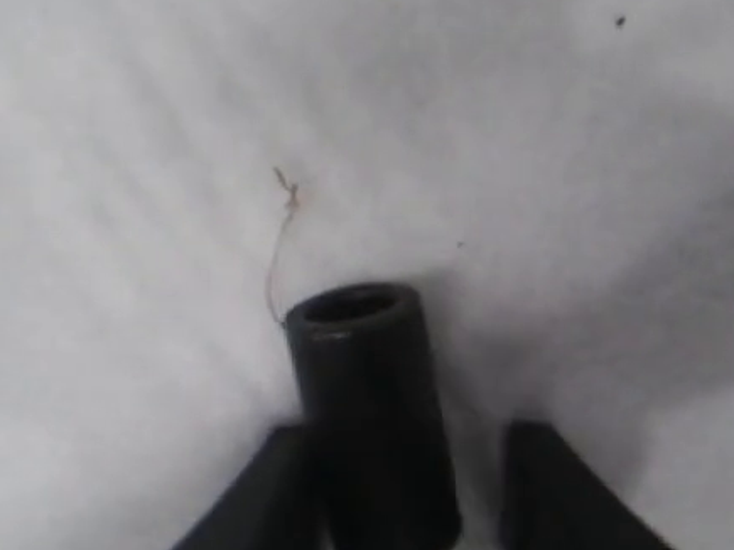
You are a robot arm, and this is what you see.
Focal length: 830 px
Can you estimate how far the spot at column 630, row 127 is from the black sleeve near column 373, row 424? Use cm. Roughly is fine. ~5 centimetres
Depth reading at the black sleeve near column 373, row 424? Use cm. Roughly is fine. It's about 10 centimetres away.
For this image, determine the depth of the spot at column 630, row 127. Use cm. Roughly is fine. Around 10 centimetres.
